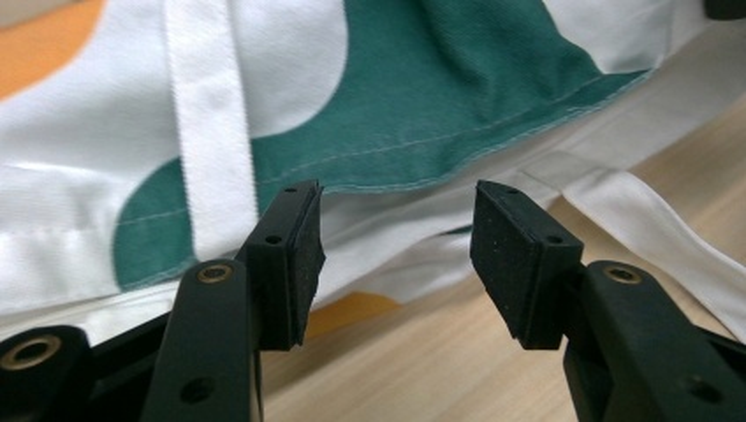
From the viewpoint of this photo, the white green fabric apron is 0.150 m away.
